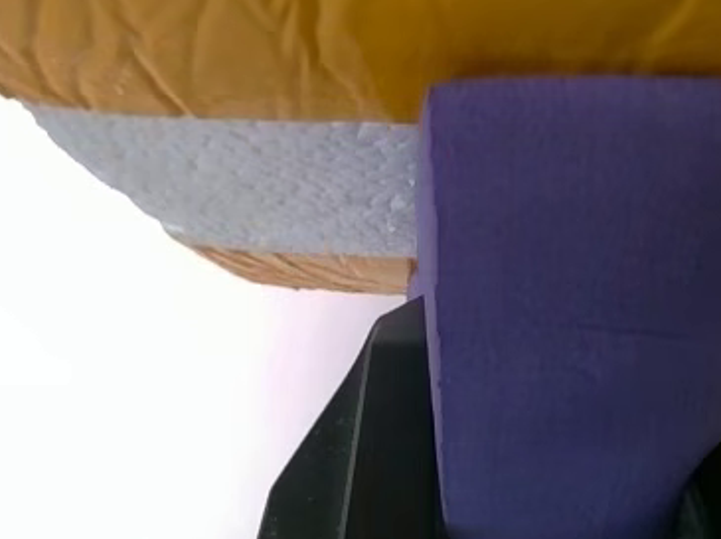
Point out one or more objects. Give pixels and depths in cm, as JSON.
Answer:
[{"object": "purple foam handle", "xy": [599, 350], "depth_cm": 5.7}]

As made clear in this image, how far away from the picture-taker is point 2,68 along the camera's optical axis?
7.1cm

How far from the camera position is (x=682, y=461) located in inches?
2.38

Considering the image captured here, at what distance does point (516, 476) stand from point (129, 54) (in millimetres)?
47

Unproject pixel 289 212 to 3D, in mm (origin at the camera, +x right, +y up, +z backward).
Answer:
(-7, 6, -84)

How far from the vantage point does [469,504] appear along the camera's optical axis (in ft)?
0.205

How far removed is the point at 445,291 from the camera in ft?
0.187

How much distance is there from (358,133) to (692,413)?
3.6cm

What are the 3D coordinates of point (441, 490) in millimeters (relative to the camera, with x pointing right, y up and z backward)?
(7, -18, -63)

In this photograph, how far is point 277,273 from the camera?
0.354 feet

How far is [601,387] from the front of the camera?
0.058 m

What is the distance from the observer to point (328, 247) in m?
0.091

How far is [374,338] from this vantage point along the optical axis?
0.257 ft

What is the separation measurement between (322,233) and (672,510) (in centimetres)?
4.6

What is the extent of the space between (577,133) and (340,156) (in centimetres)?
2.4
